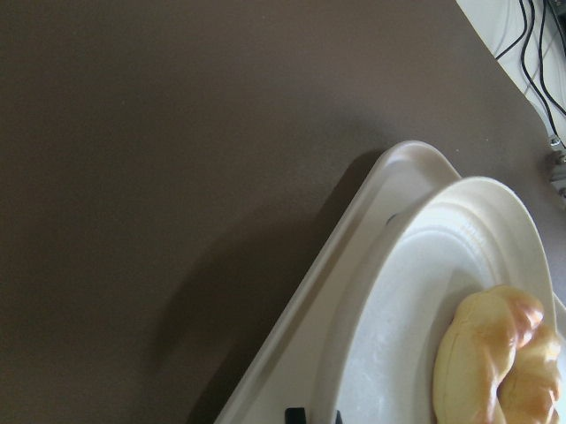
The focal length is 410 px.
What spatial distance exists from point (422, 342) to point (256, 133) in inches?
5.03

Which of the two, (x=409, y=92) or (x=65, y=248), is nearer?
(x=65, y=248)

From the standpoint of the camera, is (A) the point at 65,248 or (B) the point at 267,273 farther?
(B) the point at 267,273

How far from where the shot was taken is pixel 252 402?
17.2cm

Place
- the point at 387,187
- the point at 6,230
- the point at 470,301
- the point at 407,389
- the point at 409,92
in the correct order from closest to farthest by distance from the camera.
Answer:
the point at 6,230, the point at 407,389, the point at 470,301, the point at 387,187, the point at 409,92

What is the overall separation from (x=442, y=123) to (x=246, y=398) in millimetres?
245

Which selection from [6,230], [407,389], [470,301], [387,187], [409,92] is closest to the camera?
[6,230]

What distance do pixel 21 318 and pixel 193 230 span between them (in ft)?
0.242

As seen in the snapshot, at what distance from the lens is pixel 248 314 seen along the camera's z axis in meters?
0.195

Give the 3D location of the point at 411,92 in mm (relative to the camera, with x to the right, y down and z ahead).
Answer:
(91, -87, 292)

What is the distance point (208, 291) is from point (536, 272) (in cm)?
17.5

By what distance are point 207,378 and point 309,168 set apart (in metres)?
0.119

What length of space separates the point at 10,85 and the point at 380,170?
18.4 cm

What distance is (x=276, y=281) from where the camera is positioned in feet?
0.674

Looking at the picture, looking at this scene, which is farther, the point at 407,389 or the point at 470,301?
the point at 470,301

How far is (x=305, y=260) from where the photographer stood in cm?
21.7

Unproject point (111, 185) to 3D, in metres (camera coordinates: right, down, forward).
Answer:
(-0.071, -0.012, 0.171)

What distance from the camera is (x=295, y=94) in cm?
23.3

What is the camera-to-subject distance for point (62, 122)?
0.530 ft

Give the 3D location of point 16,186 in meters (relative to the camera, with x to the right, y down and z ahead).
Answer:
(-0.098, -0.010, 0.150)

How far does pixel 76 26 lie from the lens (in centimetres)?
17.0

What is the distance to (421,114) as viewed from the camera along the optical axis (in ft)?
0.969

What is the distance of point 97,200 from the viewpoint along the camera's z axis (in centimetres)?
16.7
